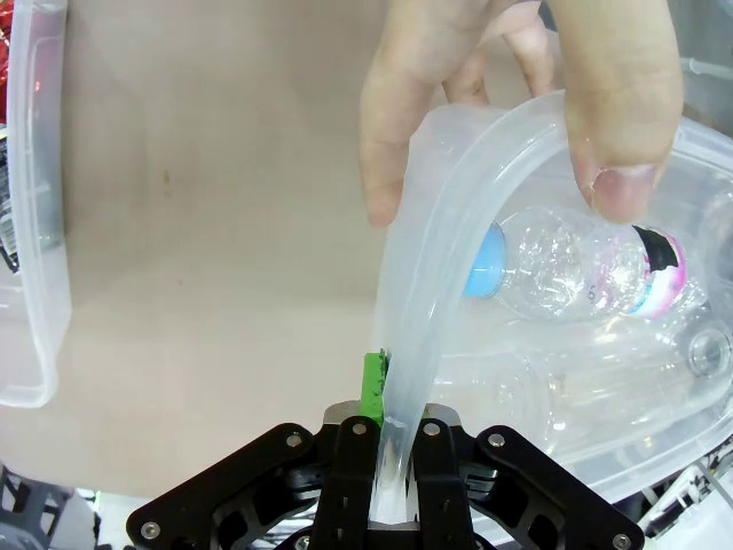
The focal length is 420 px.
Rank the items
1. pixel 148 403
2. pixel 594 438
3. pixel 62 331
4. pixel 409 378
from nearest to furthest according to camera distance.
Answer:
pixel 409 378
pixel 594 438
pixel 62 331
pixel 148 403

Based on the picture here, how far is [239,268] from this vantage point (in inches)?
13.24

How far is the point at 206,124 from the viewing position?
276 millimetres

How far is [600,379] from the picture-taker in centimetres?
25.1

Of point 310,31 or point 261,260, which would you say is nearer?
point 310,31

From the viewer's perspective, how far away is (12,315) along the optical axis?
30.3cm

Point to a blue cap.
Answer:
[487,260]

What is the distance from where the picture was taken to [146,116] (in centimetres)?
26.2

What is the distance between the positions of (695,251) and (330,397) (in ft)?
1.20

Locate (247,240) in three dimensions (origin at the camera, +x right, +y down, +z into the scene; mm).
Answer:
(-96, -33, 326)

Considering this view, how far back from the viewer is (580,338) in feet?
0.81

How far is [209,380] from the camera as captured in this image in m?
0.38

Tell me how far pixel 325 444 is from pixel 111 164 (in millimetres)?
283

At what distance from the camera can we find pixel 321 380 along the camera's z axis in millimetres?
410

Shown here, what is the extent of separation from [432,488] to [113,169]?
12.33 inches

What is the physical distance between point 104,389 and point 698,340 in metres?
0.55

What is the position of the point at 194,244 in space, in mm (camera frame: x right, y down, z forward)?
(-140, -30, 318)

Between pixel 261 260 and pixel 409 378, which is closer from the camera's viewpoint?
pixel 409 378
